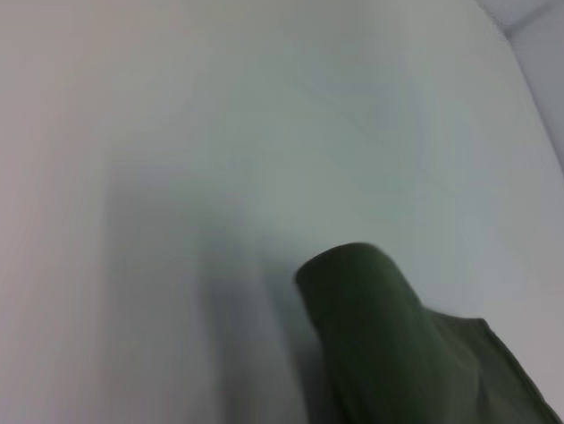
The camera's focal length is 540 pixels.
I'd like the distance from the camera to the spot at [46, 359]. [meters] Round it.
Its depth is about 0.16 m.
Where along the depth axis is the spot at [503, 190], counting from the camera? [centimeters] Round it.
I'd say 58 cm.
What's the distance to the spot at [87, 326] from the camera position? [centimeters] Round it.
Roughly 17 cm.
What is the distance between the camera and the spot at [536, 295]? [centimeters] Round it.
The depth is 51 cm.
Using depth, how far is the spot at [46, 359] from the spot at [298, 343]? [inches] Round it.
Straight line: 4 in.
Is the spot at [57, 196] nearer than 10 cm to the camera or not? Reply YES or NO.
NO
